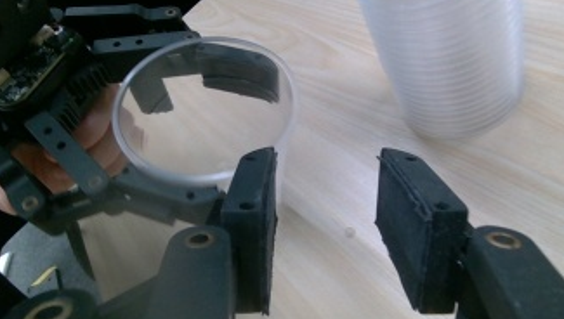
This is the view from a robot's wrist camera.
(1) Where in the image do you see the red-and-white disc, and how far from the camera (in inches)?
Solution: not in this picture
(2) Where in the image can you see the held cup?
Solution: x=205, y=113
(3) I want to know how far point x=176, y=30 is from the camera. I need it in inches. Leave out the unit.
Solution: 7.4
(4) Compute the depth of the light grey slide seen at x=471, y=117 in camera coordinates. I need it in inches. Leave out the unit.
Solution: not found
